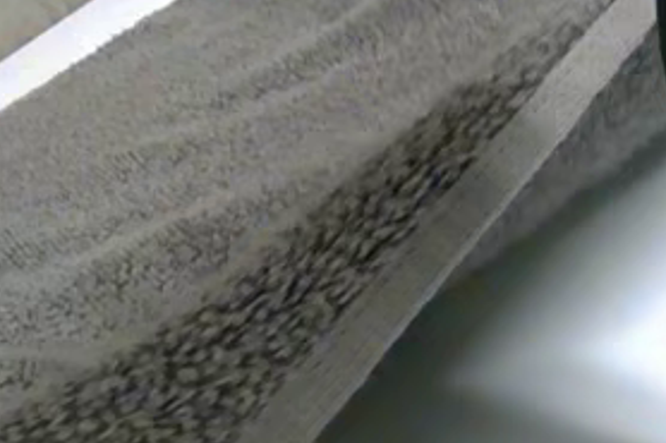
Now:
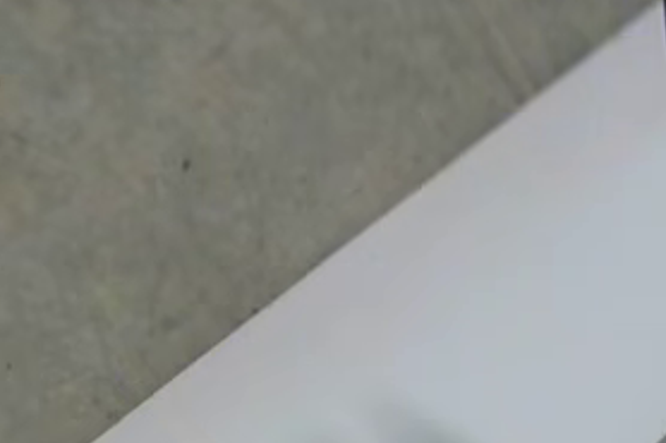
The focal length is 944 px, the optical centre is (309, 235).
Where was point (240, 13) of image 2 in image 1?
out of view
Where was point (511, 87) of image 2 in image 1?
[44, 6]
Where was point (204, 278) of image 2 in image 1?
out of view
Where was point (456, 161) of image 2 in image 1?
out of view
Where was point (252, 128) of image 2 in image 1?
out of view
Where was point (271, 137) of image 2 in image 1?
out of view
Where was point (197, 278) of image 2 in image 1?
out of view
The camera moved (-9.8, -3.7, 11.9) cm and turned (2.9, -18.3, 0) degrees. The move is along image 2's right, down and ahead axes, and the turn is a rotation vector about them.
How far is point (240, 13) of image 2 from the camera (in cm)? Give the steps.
In image 1: out of view, so can't triangulate
Estimated depth ≈ 56.1 cm
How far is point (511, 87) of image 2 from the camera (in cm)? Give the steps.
In image 1: (44, 6)
Lens distortion: small
Corrected for the turn = (44, 6) rotated by (-2.9, 18.3, 0) degrees = (353, 64)
Shift in x = 353 - 511 = -158 px
Pixels from centre = 353 - 309 = 44 px
Depth = (focal length * move right - pixels from centre * move ahead) / shift = (944 * (-9.8) - 44 * 11.9) / (-158) = (-9251.2 - 523.6) / (-158) = -9774.8 / (-158) = 61.9 cm
